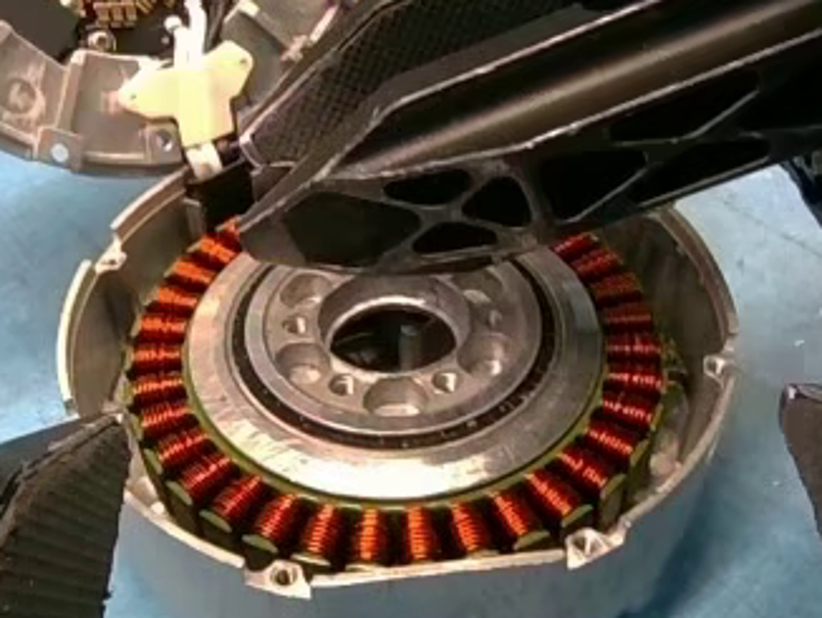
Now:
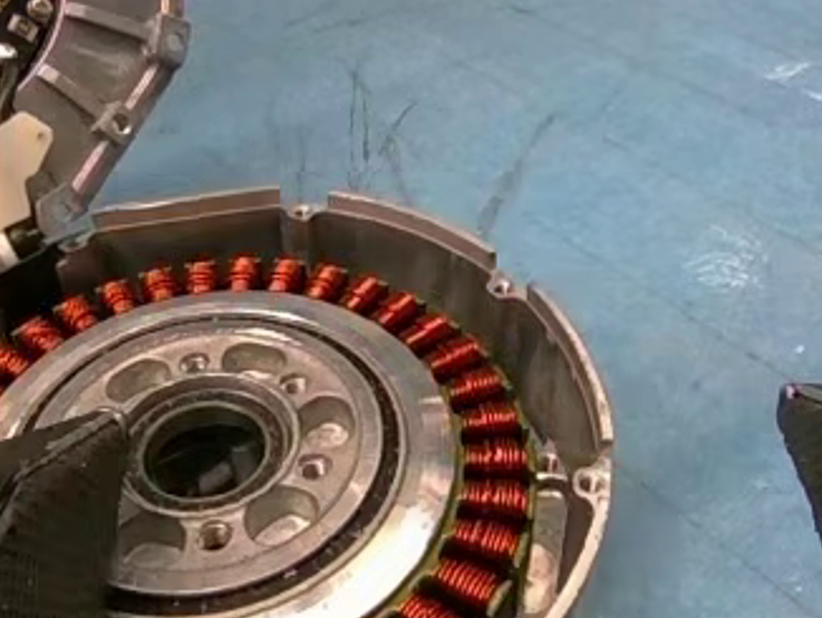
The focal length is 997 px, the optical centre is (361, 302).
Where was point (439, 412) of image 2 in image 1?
[589, 312]
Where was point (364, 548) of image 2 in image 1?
[528, 409]
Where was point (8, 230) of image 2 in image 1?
[215, 141]
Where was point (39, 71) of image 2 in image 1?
[242, 7]
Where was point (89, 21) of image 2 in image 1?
out of view
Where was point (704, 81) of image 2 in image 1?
hidden
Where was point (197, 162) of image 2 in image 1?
hidden
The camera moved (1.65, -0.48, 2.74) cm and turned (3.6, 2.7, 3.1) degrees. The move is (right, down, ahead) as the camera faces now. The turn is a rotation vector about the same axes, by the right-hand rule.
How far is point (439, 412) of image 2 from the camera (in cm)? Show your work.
Match in image 1: (589, 312)
Lens distortion: small
With the camera's turn undone = (589, 312) rotated by (-3.6, -2.7, -3.1) degrees = (542, 363)
Disparity in x = 542 − 439 = 103 px
Pixels from centre = 542 − 361 = 181 px
Depth = (focal length × move right − pixels from centre × move ahead) / disparity = (997 × 1.65 − 181 × 2.74) / 103 = (1645.05 − 495.94) / 103 = 1149.11 / 103 = 11.2 cm
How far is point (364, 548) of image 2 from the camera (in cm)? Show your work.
Match in image 1: (528, 409)
Lens distortion: small
With the camera's turn undone = (528, 409) rotated by (-3.6, -2.7, -3.1) degrees = (488, 464)
Disparity in x = 488 − 364 = 124 px
Pixels from centre = 488 − 361 = 127 px
Depth = (focal length × move right − pixels from centre × move ahead) / disparity = (997 × 1.65 − 127 × 2.74) / 124 = (1645.05 − 347.98) / 124 = 1297.07 / 124 = 10.5 cm
